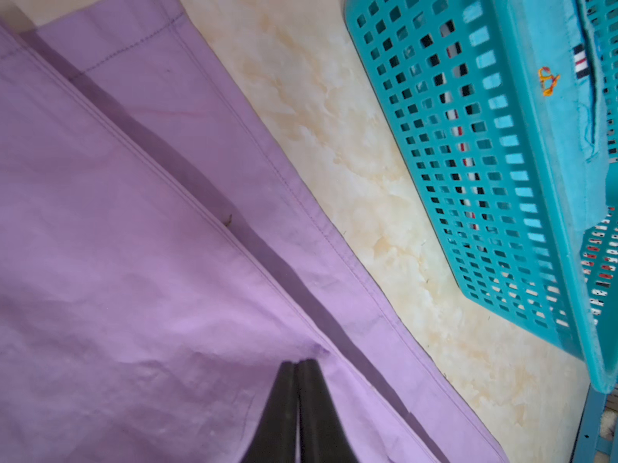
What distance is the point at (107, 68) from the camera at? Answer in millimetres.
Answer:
roughly 114 millimeters
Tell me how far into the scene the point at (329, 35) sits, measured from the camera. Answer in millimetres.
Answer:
roughly 183 millimeters
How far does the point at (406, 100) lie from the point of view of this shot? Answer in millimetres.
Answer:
roughly 181 millimeters
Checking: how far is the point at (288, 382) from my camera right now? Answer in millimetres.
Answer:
roughly 79 millimeters
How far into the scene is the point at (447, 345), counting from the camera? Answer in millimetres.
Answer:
roughly 270 millimeters
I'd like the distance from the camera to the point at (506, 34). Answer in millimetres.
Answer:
roughly 114 millimeters
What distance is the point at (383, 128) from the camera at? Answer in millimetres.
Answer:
roughly 214 millimeters
